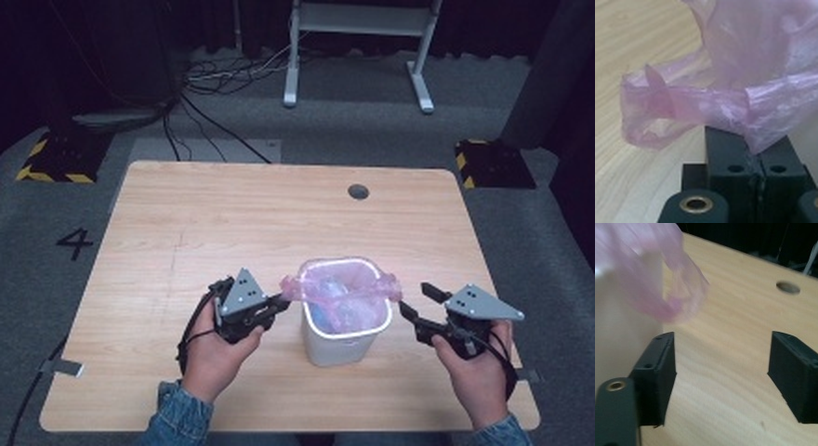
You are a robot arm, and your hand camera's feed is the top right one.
* **the surface at (782, 205) camera range:** 3.3in
* **distant one of the liner @ (759, 115), the surface at (642, 22):** the surface at (642, 22)
* **the surface at (810, 51) distance to camera:** 3.7in
